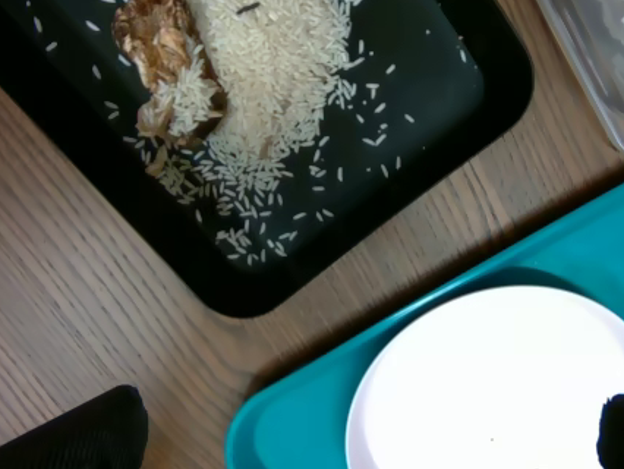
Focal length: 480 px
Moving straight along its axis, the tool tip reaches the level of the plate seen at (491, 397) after 148mm.
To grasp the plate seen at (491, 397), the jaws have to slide right.
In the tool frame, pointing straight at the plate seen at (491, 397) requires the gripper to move down.
